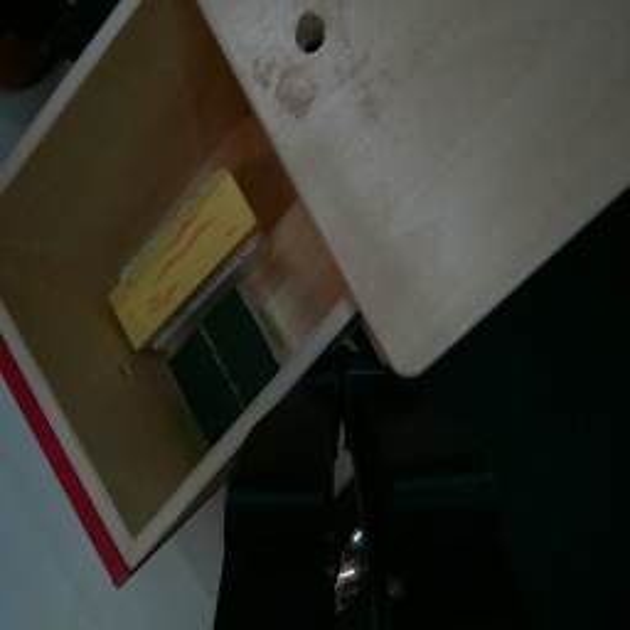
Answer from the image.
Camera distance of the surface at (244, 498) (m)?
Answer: It's about 0.071 meters away.
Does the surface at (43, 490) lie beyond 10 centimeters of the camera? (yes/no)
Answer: yes
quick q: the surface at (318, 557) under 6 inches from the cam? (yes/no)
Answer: yes
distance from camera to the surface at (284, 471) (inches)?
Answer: Maybe 2.9 inches.
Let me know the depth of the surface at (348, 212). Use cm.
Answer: 9.5 centimeters, roughly.
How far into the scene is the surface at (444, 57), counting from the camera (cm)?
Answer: 9.4 centimeters.
